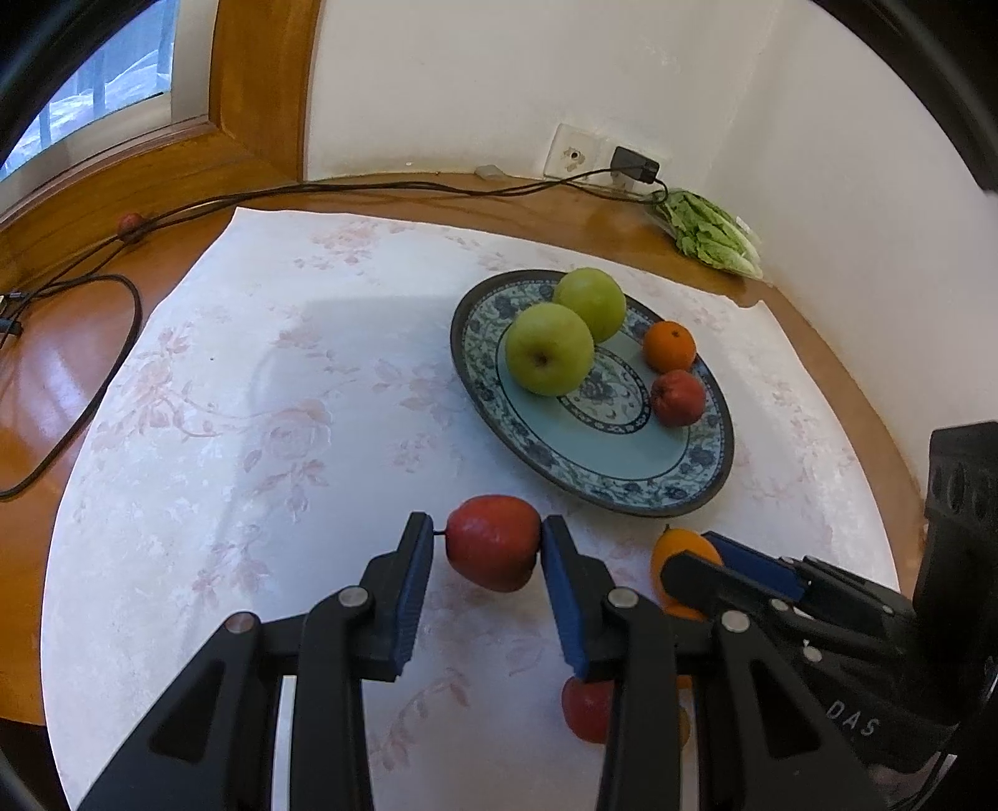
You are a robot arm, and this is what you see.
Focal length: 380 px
Q: Check this for me: is the red fruit at 493,533 narrower than 60 mm? Write 1 for yes and 0 for no.
A: 1
Q: To end up at the small red apple at 587,705, does the plate at 597,440 have to move farther from the camera or closer to it?
A: closer
Q: To put the plate at 597,440 at the small red apple at 587,705, which way in the frame must it move? Answer with up or down.
A: down
Q: How do I get the red fruit at 493,533 to the location of the plate at 597,440? Answer in camera directions: left/right, up/down, forward/back.
A: right 54 mm; up 23 mm; forward 78 mm
